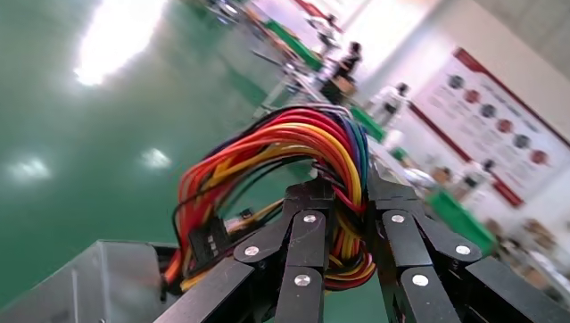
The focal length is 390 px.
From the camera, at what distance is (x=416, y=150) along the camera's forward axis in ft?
20.415

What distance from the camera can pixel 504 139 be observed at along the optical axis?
5.882 m

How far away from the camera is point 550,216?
5.675m

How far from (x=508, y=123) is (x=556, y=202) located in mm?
1419

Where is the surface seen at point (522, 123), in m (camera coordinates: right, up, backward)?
(3.731, 0.598, -5.778)

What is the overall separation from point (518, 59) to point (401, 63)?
1809mm

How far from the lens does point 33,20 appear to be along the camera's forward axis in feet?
8.231

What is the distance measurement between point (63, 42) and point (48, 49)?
0.188m

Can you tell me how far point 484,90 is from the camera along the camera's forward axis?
5.924m

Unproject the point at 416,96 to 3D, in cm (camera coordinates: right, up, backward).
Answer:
(217.2, 106.8, -625.9)

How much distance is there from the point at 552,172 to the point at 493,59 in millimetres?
2006

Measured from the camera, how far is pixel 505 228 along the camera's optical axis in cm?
594.4

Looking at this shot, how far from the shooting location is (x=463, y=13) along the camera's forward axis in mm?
6014

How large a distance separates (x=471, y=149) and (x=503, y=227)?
1370 mm

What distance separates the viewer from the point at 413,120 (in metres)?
6.192

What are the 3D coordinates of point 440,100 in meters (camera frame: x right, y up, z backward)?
(2.538, 0.998, -6.144)

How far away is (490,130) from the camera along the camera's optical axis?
594.3cm

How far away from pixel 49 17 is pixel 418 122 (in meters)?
5.109
